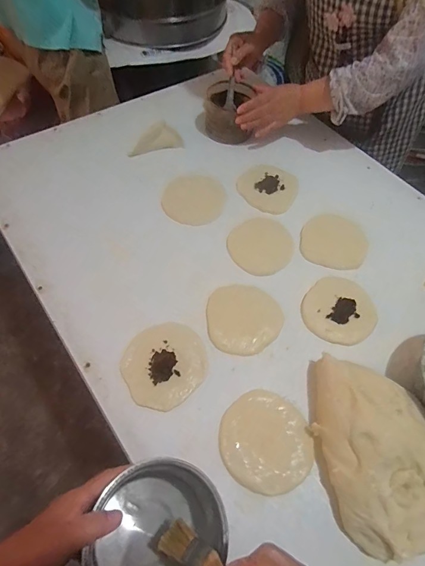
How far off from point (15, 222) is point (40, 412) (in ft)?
2.73

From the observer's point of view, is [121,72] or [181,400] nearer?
[181,400]

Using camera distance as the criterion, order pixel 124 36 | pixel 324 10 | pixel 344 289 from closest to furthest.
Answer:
pixel 344 289 → pixel 324 10 → pixel 124 36

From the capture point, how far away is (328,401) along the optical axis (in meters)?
0.50

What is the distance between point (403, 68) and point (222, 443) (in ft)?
2.44

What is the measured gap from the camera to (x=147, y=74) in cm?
131.6

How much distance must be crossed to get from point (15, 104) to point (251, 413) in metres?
1.48

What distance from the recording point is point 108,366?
0.55 meters

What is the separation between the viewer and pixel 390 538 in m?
0.42

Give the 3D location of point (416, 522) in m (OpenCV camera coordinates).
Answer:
(0.257, 0.302, 0.437)

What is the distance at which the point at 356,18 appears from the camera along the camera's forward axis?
670mm

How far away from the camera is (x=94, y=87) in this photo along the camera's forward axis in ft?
3.34

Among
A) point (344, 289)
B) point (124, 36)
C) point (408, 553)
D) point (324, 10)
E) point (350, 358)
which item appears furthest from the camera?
point (124, 36)

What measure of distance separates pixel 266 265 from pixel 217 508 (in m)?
0.42

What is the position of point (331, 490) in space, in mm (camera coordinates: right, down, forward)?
(159, 277, 463)

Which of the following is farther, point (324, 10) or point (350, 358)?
point (324, 10)

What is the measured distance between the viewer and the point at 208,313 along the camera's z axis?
601mm

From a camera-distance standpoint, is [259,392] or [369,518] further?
[259,392]

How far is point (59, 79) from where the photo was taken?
0.99 metres

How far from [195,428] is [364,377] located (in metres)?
0.26

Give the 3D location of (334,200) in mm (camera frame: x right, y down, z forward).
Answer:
(273, -186, 776)

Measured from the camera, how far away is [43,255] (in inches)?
26.01

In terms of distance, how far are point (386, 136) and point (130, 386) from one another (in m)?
0.87
